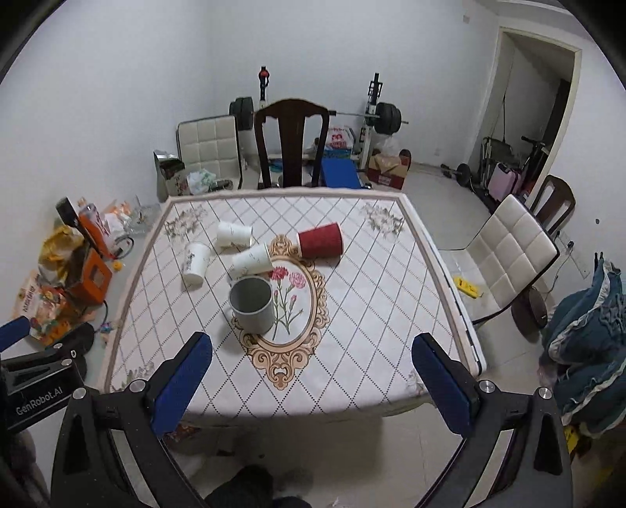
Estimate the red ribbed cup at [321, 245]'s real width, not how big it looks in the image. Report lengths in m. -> That'd be about 0.102 metres.
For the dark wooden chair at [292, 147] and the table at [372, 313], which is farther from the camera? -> I think the dark wooden chair.
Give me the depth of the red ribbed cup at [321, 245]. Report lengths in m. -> 0.575 metres, roughly.
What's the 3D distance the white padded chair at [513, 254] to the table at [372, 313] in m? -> 0.825 metres
